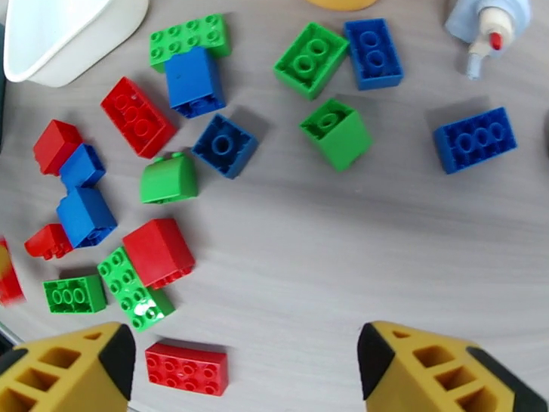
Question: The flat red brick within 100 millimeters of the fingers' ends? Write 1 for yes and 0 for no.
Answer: 0

